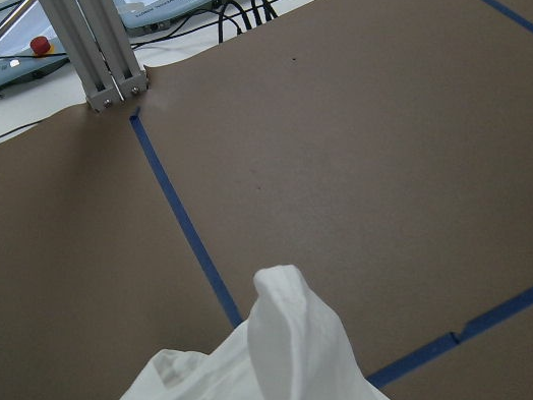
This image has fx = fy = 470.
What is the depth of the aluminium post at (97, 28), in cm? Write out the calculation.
Physical size ≈ 6.0 cm
Endpoints: (63, 46), (119, 18)
Size in pixels = sqrt((119 - 63)^2 + (46 - 18)^2) = 63 px
Depth = focal length * physical size / size in pixels = 470 * 6.0 / 63 = 44.8 cm
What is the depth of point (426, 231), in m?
0.36
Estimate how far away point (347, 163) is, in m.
0.42
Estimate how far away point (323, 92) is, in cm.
47.7
